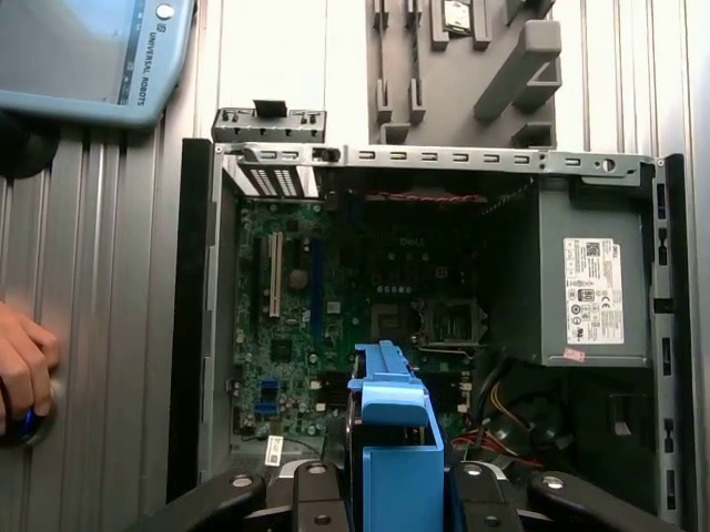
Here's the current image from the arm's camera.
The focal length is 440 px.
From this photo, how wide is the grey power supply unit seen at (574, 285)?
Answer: 11.4 cm.
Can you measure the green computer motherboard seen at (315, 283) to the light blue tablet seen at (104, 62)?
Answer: 31.7 cm.
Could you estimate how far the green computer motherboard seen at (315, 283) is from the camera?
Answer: 45.1 cm.
